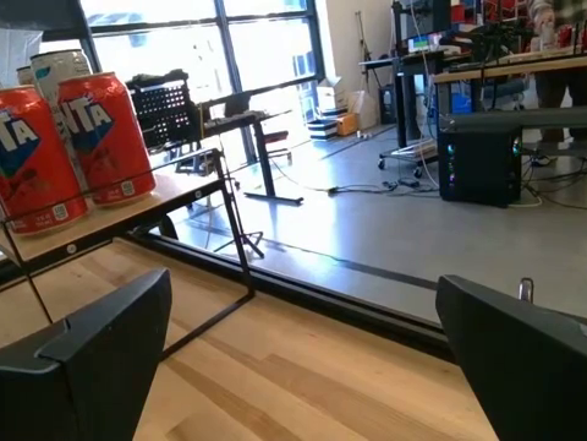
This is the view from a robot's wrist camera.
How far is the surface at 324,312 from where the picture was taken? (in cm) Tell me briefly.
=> 41.7cm from the camera.
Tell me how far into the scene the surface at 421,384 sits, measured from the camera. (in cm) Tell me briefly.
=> 31.3cm.
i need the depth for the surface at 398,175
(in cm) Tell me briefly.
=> Around 381.4cm.
